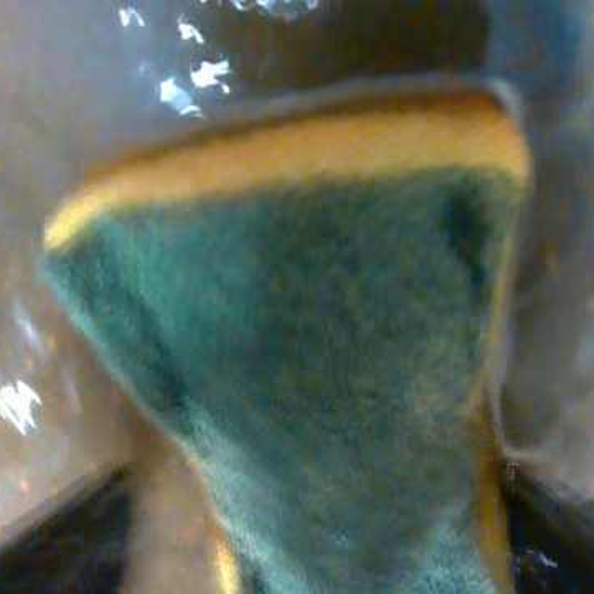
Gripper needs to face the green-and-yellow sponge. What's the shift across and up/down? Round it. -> 0 cm left and 3 cm up in the tool frame.
